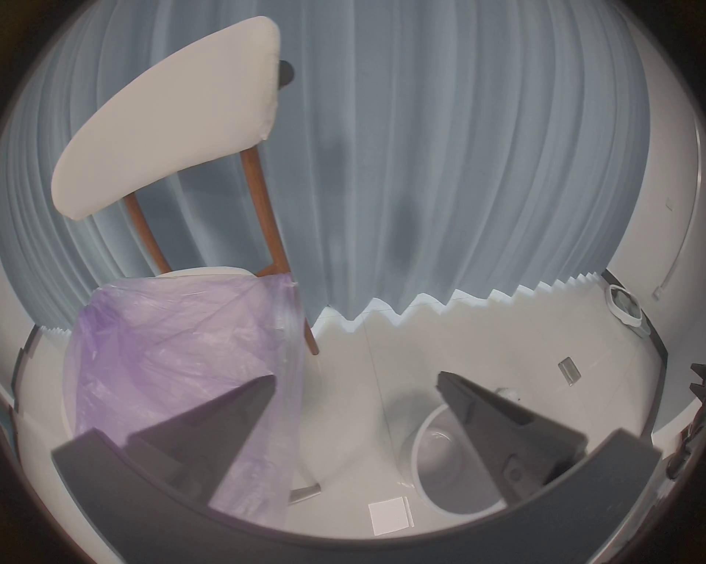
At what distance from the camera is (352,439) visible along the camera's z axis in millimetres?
429

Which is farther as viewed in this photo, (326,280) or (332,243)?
(326,280)

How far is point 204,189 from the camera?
339 mm

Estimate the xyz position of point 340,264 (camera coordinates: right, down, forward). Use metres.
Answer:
(-0.034, -0.048, 0.520)

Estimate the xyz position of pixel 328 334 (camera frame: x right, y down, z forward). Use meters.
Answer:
(-0.093, 0.197, 0.705)

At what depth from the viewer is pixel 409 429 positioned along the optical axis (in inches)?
17.63

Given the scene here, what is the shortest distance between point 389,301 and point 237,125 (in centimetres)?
63.8

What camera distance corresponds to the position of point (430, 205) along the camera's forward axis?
419mm

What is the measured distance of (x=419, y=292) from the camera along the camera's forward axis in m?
0.744

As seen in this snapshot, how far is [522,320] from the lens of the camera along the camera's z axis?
2.308ft

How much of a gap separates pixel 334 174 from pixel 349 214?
0.302 feet

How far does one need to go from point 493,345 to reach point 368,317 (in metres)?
0.528

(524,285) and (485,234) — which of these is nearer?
(485,234)

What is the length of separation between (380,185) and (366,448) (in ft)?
2.268

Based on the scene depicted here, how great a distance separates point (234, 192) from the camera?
1.295 ft

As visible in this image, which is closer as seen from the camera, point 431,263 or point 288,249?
point 288,249

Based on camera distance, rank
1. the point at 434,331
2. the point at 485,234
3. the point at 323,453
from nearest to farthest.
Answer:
the point at 323,453 < the point at 485,234 < the point at 434,331

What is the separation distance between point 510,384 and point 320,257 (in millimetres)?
793

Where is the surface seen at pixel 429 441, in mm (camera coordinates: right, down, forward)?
(200, 414, 385)

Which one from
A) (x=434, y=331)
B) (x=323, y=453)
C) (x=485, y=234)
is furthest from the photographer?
(x=434, y=331)

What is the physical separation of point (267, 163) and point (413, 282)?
518mm

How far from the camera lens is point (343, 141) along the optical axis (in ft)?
1.026

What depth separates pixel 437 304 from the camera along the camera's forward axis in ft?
2.650
